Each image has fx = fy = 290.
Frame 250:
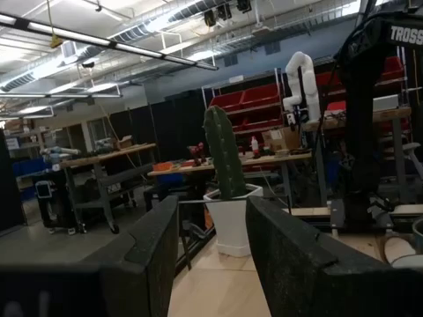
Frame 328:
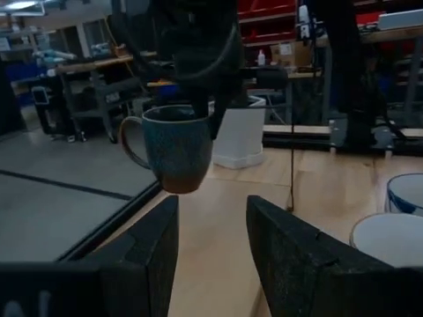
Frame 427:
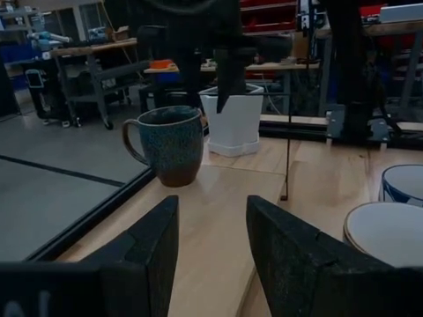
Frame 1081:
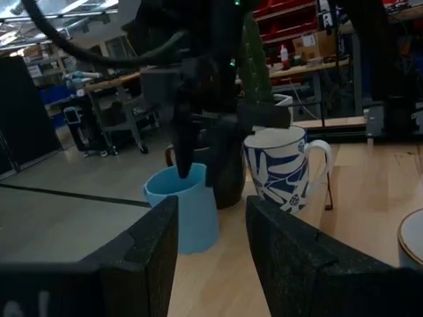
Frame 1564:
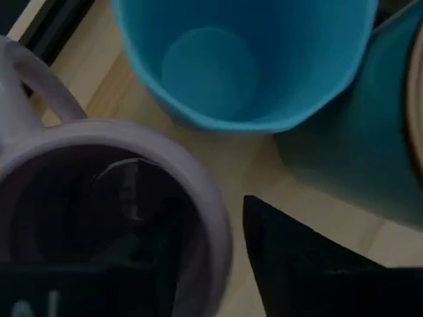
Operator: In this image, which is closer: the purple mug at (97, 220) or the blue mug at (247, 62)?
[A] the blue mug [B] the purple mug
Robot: [B]
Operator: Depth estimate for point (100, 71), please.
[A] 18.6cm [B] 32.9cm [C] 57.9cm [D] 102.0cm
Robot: [A]
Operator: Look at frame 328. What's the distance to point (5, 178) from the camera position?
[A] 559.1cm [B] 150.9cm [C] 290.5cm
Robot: [C]
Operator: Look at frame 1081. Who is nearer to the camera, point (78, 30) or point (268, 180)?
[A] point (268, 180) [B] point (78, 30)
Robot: [A]
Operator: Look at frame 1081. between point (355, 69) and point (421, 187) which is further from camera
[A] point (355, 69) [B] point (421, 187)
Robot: [A]
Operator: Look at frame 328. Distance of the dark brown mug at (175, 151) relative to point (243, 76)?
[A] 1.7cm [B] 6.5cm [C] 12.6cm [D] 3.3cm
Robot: [C]
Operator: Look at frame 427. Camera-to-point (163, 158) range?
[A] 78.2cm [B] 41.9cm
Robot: [B]
